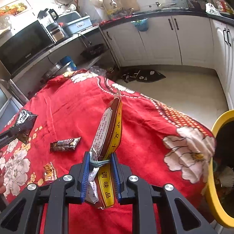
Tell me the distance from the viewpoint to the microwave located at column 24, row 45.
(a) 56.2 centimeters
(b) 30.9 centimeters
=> (a) 56.2 centimeters
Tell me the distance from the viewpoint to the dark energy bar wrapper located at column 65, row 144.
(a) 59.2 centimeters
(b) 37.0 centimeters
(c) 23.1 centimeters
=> (c) 23.1 centimeters
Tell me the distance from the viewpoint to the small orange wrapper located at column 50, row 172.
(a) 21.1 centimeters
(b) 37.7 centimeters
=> (a) 21.1 centimeters
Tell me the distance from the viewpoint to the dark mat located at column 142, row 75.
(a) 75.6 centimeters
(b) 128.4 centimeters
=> (b) 128.4 centimeters
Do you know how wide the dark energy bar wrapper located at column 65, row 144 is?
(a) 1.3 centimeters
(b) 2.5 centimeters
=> (b) 2.5 centimeters
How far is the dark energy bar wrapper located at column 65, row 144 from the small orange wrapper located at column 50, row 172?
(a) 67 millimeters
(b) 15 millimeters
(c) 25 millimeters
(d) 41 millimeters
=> (a) 67 millimeters
